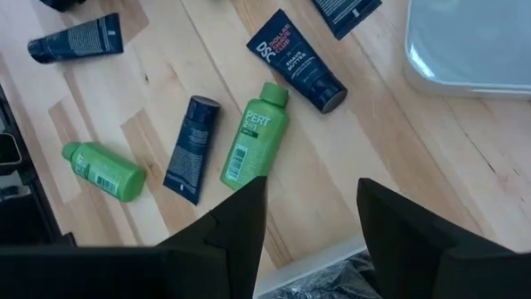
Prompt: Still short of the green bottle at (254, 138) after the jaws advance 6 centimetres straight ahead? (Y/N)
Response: Y

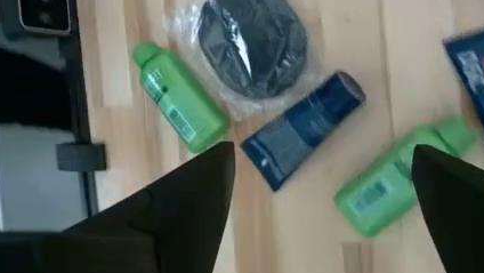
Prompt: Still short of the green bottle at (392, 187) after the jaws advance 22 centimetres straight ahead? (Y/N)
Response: N

